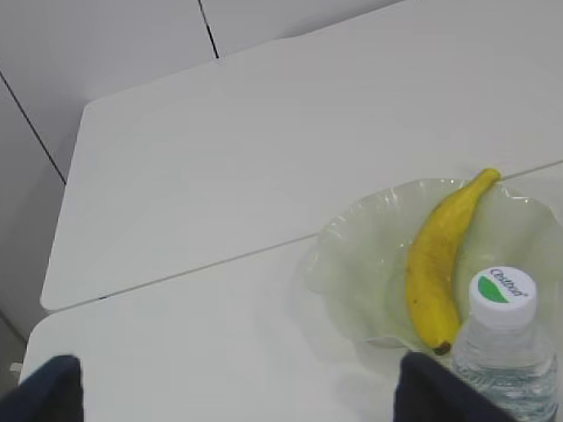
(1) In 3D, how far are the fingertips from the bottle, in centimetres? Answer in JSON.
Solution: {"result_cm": 24.6}
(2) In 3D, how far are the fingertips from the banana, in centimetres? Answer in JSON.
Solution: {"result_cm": 43.4}
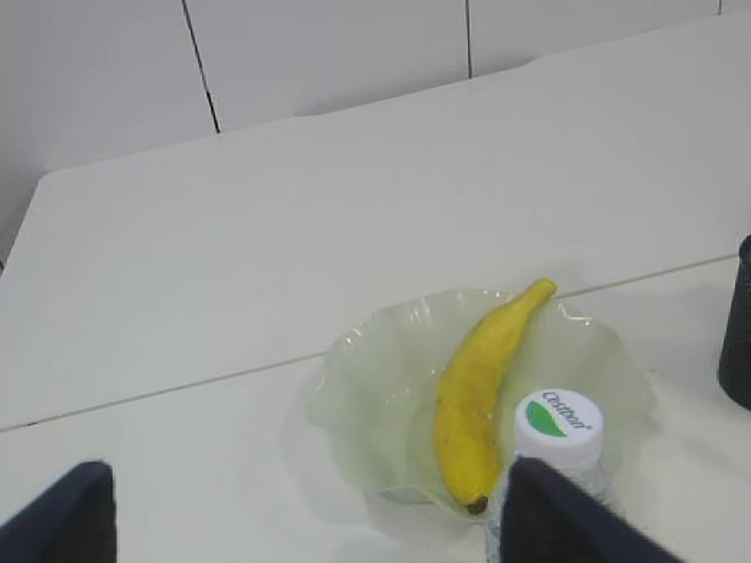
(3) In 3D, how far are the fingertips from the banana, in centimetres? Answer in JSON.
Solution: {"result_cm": 38.3}
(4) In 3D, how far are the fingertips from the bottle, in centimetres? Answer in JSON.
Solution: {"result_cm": 17.7}
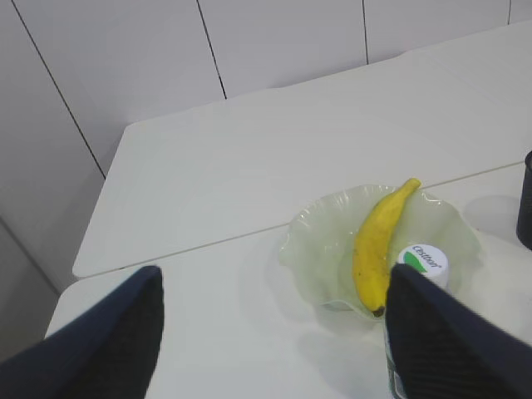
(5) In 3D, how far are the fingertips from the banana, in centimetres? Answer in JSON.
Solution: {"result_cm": 38.7}
